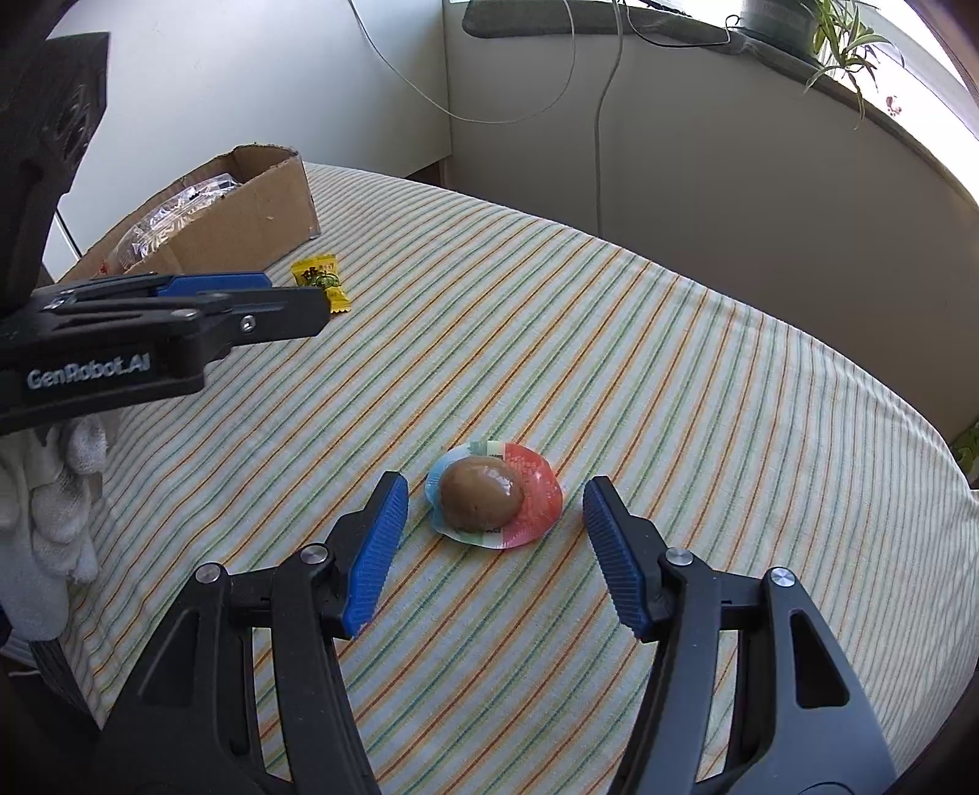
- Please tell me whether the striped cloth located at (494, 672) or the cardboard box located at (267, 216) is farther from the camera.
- the cardboard box
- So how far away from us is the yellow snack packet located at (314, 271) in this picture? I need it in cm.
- 18.7 cm
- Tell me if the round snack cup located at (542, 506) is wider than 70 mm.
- no
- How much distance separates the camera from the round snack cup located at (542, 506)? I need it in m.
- 0.116 m
